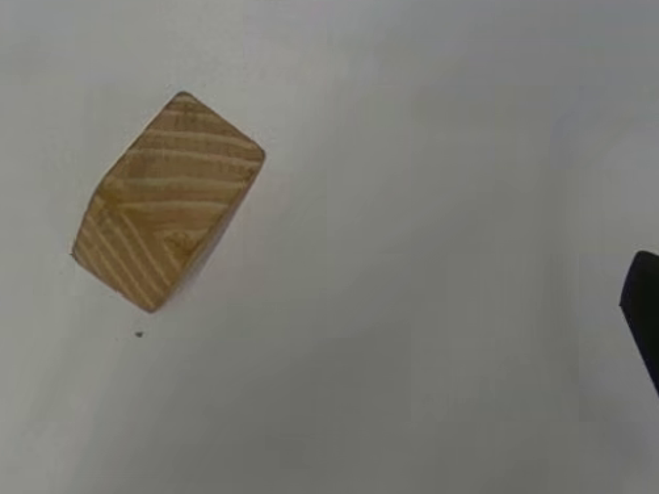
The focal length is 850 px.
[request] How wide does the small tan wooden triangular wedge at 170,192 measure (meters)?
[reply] 0.026 meters.
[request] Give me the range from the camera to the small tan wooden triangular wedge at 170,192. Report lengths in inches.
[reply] 7.1 inches.
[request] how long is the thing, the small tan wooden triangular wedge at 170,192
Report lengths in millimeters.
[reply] 46 millimeters.
